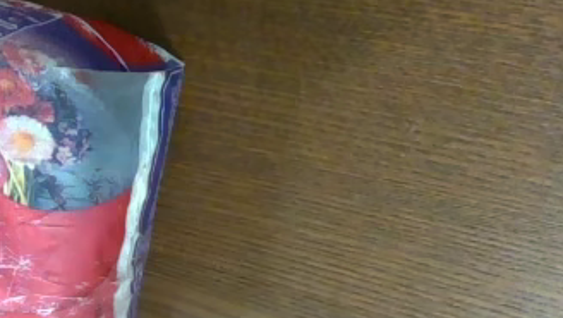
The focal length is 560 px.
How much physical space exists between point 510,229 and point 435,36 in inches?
2.26

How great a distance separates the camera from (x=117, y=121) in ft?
0.454

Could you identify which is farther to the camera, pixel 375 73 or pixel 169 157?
pixel 169 157

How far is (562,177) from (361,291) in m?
0.066

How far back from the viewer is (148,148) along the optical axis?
0.154 m

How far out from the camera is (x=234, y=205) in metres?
0.182

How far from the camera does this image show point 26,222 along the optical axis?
0.446ft

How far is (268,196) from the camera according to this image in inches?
7.01

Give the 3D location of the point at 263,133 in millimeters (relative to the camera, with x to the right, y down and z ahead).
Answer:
(-6, -8, 173)

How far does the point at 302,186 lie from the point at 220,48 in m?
0.049

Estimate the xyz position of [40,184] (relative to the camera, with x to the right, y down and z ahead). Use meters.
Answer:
(-0.060, 0.006, 0.133)

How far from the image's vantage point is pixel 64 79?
126mm

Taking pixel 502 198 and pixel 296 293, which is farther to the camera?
pixel 296 293

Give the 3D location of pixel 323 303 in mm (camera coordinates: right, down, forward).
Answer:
(13, 46, 182)

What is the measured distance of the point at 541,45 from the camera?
148mm

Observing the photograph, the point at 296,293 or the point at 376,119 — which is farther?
the point at 296,293

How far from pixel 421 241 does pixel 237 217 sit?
0.188 ft

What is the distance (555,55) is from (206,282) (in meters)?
0.126

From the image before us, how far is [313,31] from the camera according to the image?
162 millimetres

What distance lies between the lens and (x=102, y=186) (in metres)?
0.140
